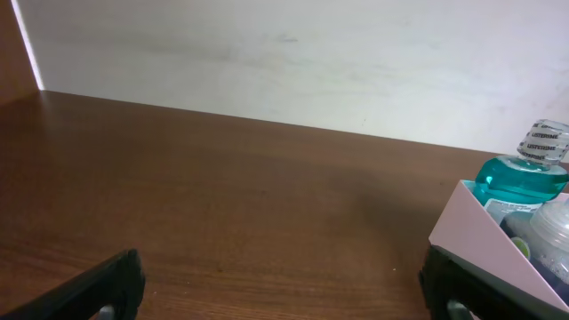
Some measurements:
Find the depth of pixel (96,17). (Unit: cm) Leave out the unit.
54.2
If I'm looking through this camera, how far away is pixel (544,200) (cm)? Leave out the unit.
28.2
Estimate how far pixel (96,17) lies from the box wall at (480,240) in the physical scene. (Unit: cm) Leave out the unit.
70.1
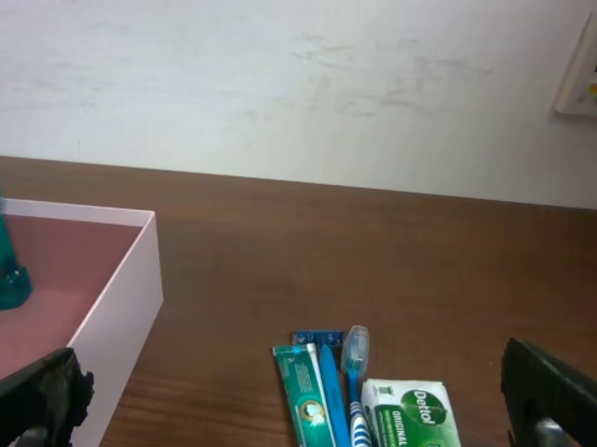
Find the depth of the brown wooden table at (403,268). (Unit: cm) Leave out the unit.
45.2
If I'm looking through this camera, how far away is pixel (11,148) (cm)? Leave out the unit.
61.6
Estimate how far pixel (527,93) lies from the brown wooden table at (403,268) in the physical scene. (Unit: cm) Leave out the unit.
33.0
